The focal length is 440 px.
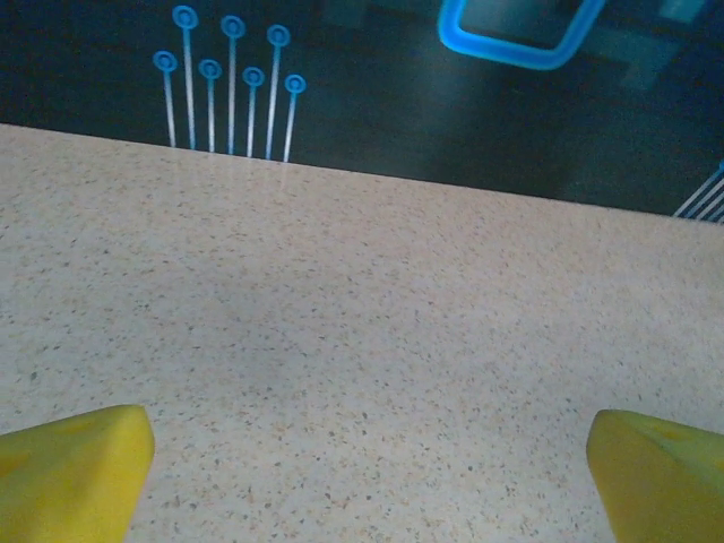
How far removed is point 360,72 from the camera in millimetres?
394

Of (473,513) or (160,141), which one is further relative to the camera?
(160,141)

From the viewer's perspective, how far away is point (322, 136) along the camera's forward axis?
0.44 meters

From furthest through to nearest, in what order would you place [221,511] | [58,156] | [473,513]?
[58,156], [473,513], [221,511]

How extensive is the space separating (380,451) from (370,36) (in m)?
0.33

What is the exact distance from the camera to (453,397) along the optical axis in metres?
0.33

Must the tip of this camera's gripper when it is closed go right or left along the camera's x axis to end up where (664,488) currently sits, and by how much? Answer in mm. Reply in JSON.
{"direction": "right", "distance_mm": 49}

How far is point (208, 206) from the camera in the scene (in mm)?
395

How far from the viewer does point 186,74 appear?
38.2 centimetres

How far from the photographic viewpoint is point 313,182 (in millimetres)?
449

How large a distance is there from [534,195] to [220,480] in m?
0.45

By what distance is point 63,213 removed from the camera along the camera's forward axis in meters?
0.35

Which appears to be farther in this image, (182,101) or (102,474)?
(182,101)

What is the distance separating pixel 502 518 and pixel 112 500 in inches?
10.63

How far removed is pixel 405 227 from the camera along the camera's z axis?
17.19 inches

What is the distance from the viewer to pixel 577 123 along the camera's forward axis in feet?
1.49

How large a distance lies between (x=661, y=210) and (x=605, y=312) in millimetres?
232

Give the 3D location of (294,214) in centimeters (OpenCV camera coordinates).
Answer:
(-6.3, -5.3, 41.4)

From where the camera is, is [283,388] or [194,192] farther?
[194,192]

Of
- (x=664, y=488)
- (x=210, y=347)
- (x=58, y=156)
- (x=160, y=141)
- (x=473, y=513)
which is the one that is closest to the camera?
(x=664, y=488)

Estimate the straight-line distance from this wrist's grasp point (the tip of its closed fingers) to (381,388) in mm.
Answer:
233

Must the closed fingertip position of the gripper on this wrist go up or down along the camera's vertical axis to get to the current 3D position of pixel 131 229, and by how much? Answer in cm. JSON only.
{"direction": "up", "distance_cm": 6.9}

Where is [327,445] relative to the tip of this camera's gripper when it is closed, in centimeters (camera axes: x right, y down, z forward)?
(-2.4, 7.9, 19.3)

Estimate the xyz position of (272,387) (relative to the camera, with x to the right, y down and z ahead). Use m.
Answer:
(-0.062, 0.080, 0.302)

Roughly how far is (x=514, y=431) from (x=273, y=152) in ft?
1.11

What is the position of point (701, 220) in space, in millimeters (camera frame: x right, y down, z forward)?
(453, -68, 581)

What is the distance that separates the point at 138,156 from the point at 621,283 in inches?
19.80
